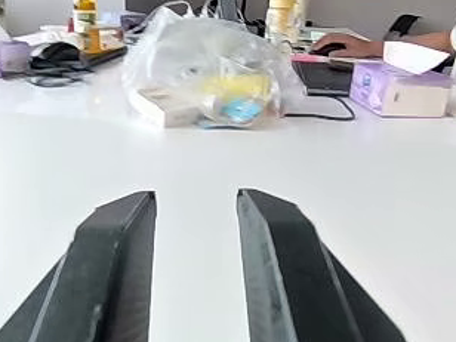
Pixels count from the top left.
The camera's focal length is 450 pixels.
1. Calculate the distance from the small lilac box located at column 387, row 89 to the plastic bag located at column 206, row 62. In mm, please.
about 276 mm
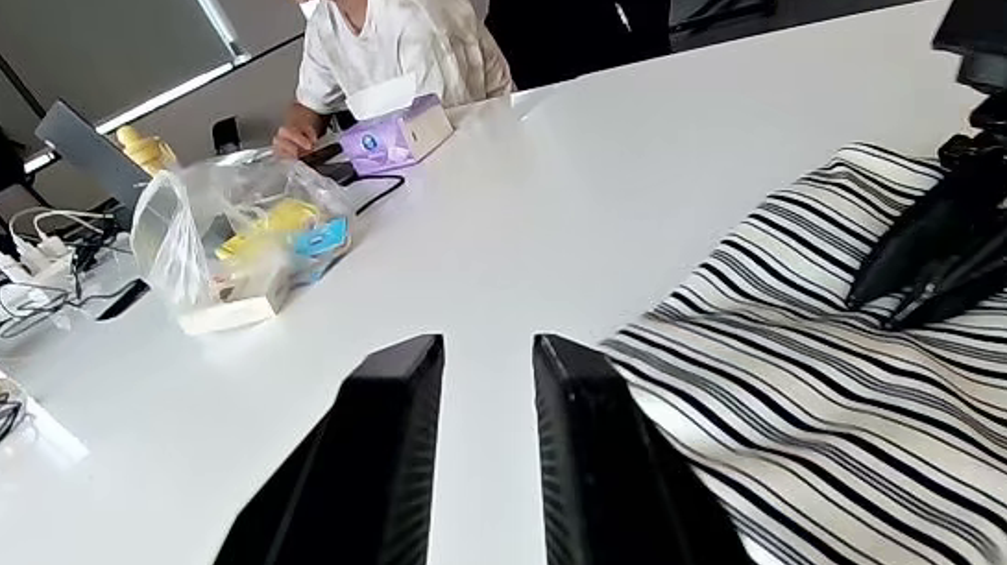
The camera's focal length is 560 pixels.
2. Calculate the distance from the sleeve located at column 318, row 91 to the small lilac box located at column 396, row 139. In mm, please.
about 489 mm
